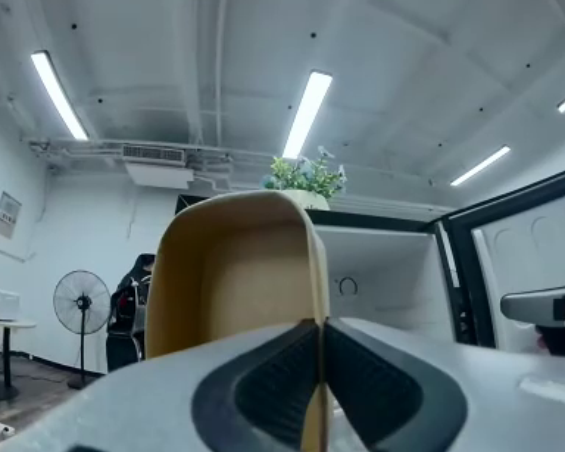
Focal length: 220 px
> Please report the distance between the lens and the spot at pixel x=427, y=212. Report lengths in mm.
about 4110 mm
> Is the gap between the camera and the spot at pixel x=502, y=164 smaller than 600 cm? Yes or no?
yes
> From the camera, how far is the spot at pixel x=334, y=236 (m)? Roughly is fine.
about 0.29 m
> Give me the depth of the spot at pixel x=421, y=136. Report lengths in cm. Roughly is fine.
about 323 cm
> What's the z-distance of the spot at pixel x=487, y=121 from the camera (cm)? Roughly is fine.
about 265 cm
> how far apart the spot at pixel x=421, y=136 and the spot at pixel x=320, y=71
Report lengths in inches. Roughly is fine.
about 107 in
